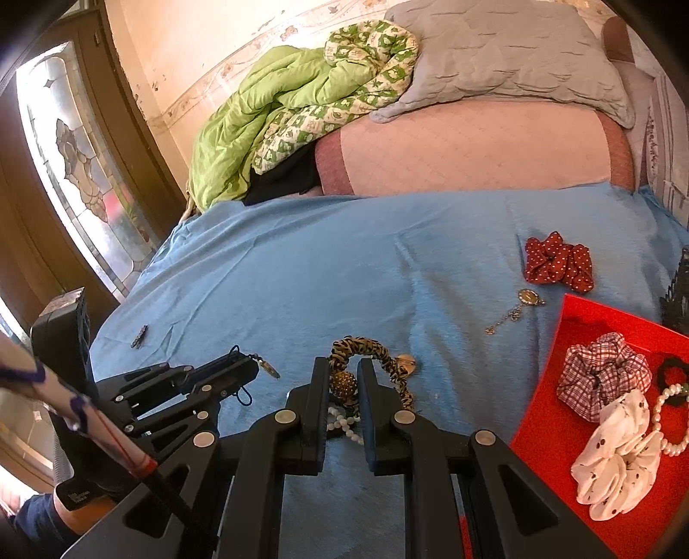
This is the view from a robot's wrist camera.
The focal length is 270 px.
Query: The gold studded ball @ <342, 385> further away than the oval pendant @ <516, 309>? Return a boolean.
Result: false
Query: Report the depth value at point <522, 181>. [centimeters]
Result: 40.4
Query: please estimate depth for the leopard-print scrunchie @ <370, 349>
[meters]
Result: 0.139
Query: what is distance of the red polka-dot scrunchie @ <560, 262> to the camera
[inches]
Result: 8.1
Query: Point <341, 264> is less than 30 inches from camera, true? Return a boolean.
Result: true
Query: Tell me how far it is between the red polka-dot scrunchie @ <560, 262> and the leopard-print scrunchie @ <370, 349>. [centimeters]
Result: 23.7
